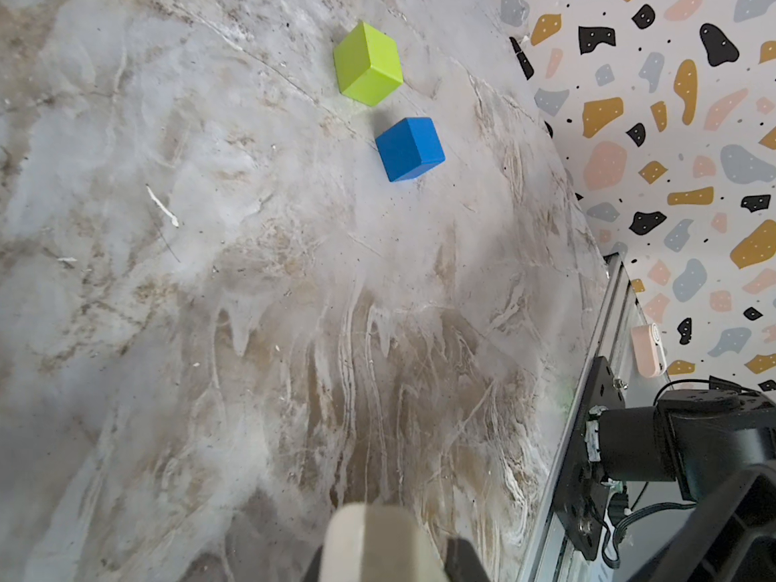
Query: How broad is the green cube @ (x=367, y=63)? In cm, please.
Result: It measures about 4.4 cm.
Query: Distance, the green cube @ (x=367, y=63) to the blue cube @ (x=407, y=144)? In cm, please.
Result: My estimate is 5.1 cm.
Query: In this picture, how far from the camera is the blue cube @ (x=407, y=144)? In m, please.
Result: It's about 0.293 m away.
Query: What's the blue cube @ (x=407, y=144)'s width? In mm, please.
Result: Around 40 mm, I'd say.
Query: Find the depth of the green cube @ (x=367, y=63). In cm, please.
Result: Somewhere near 27.4 cm.
